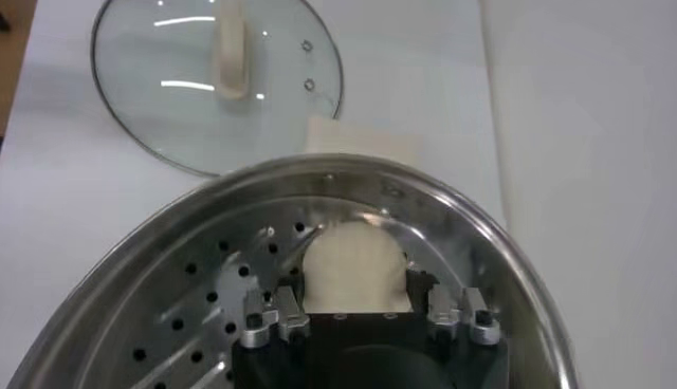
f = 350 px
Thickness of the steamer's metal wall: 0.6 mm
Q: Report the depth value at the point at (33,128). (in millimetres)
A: 347 millimeters
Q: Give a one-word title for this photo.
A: Steamer
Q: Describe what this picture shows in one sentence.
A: A black gripper with silvery metal links is at a pale, rounded bun-like object in a perforated metal steamer, with a glass lid lying on the white surface beyond.
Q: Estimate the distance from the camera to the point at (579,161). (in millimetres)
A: 426 millimeters
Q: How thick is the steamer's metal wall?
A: 0.6 mm
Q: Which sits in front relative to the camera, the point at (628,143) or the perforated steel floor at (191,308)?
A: the perforated steel floor at (191,308)
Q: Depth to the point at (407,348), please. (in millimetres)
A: 144 millimeters
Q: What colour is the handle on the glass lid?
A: Cream or beige
